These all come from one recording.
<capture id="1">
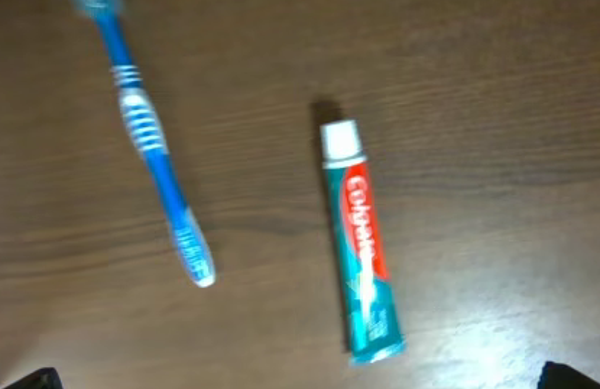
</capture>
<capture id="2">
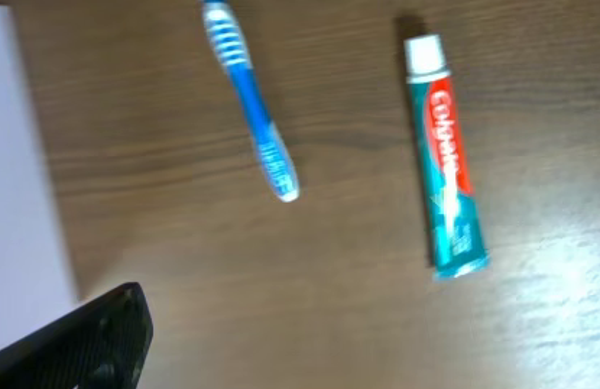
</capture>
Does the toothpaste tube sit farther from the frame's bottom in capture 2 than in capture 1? yes
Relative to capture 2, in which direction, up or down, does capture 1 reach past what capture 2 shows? up
